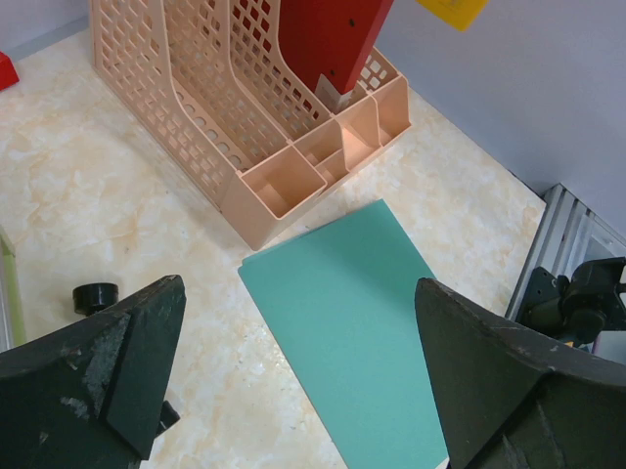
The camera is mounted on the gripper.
the spot at x=621, y=122 compared to the spot at x=40, y=63, nearer: the spot at x=40, y=63
more distant: the spot at x=502, y=20 or the spot at x=284, y=407: the spot at x=502, y=20
the spot at x=358, y=209 depth (from camera): 60.1 cm
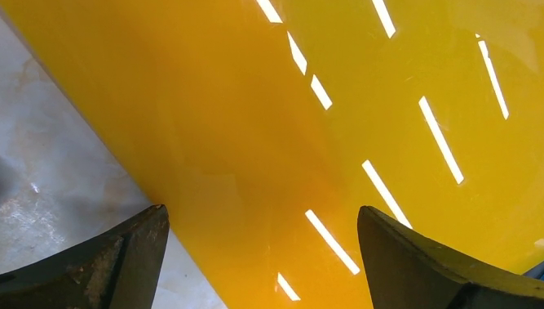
the spot at x=263, y=209 compared to the spot at x=270, y=29, nearer: the spot at x=270, y=29
more distant: the spot at x=216, y=42 or the spot at x=471, y=184: the spot at x=471, y=184
the spot at x=112, y=102 depth (from camera): 12.8 cm
